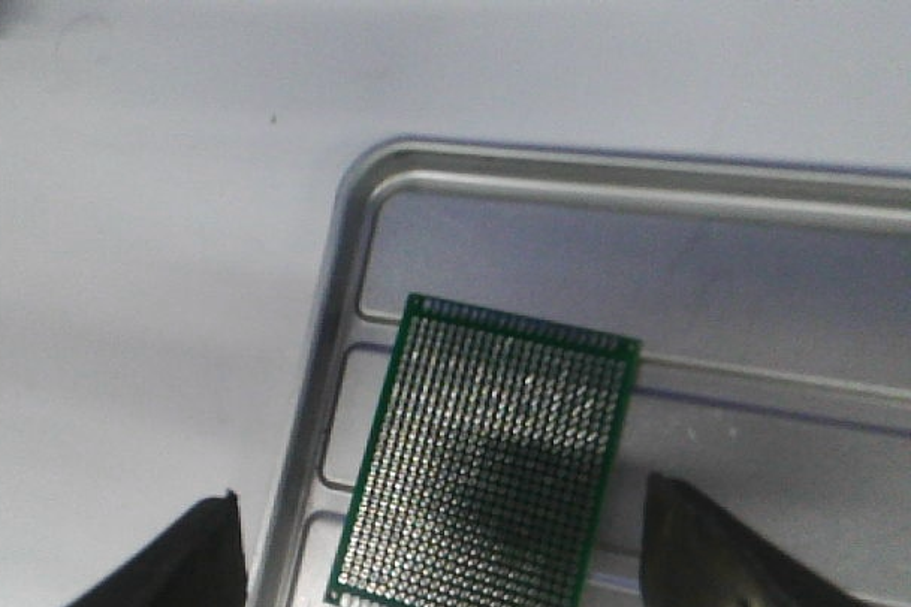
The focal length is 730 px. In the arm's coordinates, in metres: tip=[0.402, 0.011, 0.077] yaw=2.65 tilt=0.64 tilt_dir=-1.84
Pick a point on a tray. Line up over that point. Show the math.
Tray: at (759, 280)
Where the gripper would land: (488, 542)
Offset right in the image ≈ 0.067 m
Offset up in the image ≈ 0.060 m
Image right, in the arm's axes = (cos(yaw), sin(yaw)) = (cos(2.65), sin(2.65)) = (-0.882, 0.472)
Image up, in the arm's axes = (-sin(yaw), cos(yaw)) = (-0.472, -0.882)
Move = offset right × image right + offset up × image up = 0.067 × (-0.882, 0.472) + 0.060 × (-0.472, -0.882) = (-0.087, -0.021) m
New position = tip + move = (0.402, 0.011) + (-0.087, -0.021) = (0.315, -0.010) m
Length of the move = √((-0.087)² + (-0.021)²) = 0.089 m
Lined up already (within 0.02 m)? 0.089 ≥ 0.02, so no
